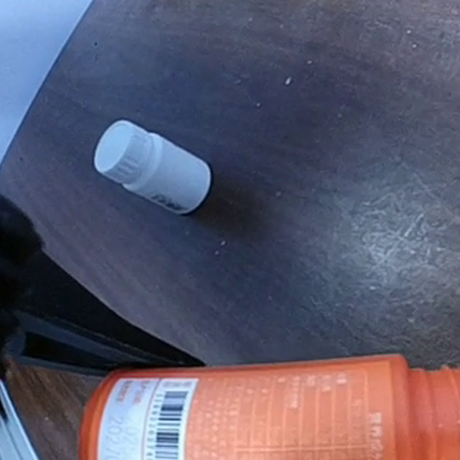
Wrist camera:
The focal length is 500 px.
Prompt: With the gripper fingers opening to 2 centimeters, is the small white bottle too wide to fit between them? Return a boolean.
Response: true

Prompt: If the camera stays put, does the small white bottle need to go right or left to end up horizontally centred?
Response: right

